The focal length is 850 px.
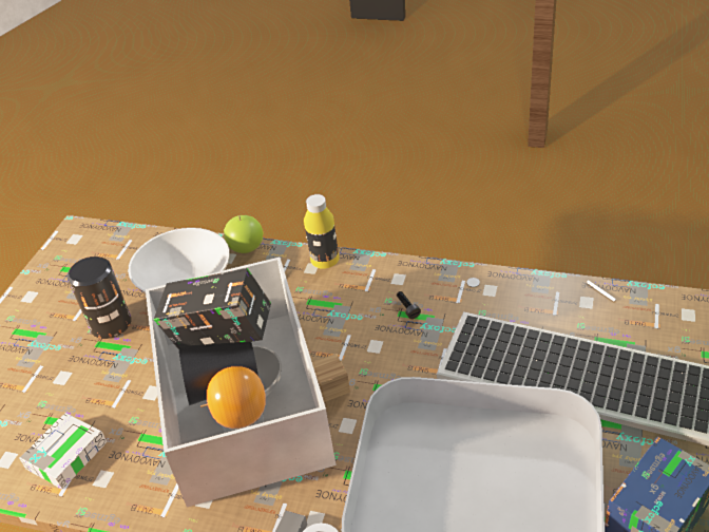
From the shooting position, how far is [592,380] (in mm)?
1177

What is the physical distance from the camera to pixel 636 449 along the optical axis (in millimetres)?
1108

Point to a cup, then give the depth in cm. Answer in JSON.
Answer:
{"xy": [211, 363], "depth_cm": 112.6}

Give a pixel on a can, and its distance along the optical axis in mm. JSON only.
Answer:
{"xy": [99, 297], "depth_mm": 1290}

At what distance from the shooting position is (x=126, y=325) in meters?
1.354

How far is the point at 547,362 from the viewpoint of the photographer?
121.2 cm

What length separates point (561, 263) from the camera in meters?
2.474

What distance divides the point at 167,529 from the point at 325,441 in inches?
8.97

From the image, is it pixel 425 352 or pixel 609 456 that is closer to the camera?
pixel 609 456

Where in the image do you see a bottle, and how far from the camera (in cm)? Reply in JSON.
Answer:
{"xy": [321, 233], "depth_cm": 137.6}

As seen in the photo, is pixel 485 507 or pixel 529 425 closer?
pixel 485 507

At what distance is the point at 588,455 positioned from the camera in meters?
1.104

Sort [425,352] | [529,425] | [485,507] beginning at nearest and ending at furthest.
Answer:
[485,507], [529,425], [425,352]

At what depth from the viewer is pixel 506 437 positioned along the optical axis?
1137mm

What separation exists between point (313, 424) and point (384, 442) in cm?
12.9

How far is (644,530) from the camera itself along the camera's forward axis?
0.954 m

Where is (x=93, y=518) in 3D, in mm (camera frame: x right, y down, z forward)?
(-337, 327, 1111)

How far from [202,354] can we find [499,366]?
41.8cm

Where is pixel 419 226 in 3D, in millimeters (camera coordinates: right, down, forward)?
(203, -123, 2658)

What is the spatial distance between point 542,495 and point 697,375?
29.2 centimetres

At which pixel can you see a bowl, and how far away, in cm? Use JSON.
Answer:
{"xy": [177, 258], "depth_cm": 146.2}
